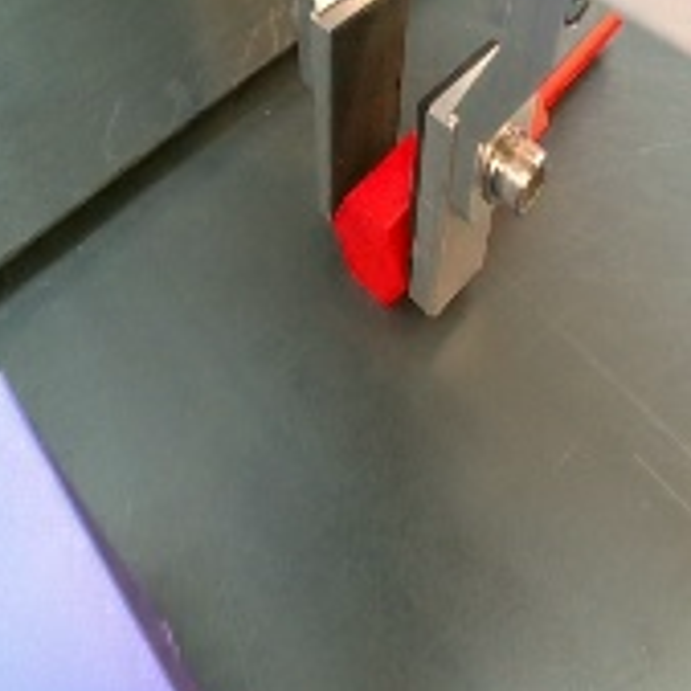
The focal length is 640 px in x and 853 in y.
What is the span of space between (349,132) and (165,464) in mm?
72

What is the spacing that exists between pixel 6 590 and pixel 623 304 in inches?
5.17

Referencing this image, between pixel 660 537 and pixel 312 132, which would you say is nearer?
pixel 660 537

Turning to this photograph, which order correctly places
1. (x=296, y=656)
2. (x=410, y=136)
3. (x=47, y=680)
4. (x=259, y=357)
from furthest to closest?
(x=410, y=136) → (x=259, y=357) → (x=296, y=656) → (x=47, y=680)

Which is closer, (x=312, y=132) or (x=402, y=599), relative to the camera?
(x=402, y=599)

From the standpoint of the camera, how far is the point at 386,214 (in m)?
0.152

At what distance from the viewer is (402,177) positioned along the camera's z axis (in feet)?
0.519

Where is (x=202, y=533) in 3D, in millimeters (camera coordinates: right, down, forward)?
(-29, 28, 128)

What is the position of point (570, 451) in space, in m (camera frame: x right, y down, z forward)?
(0.047, 0.017, 0.132)

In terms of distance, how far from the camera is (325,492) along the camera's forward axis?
131 millimetres

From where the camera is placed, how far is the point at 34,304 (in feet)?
0.515

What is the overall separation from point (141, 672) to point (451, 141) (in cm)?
9.1

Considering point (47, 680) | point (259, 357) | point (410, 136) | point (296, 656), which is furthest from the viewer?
point (410, 136)

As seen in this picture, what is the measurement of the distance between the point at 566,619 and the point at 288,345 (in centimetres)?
7.3

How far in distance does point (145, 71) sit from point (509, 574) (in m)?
0.126

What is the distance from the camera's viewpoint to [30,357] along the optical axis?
15.0cm

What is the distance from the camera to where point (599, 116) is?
176 millimetres

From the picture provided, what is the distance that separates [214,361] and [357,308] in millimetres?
34

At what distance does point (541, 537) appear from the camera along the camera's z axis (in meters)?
0.124

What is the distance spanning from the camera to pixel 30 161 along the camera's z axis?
15.3 cm

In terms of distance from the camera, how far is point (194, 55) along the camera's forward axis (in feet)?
0.555

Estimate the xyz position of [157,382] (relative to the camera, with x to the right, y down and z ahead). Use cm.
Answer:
(-4.2, 0.6, 14.5)
